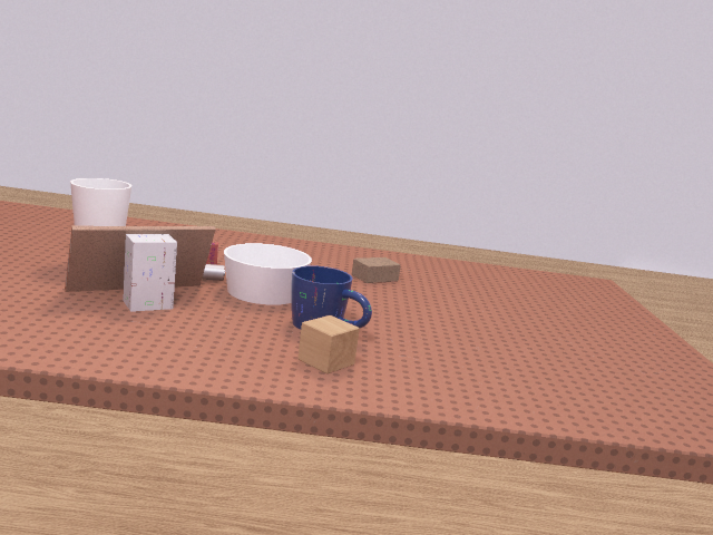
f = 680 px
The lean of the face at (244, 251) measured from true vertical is 10 degrees.
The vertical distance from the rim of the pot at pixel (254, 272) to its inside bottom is 0.05 m.
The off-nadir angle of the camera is 74 degrees.
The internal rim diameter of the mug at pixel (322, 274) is 0.07 m.
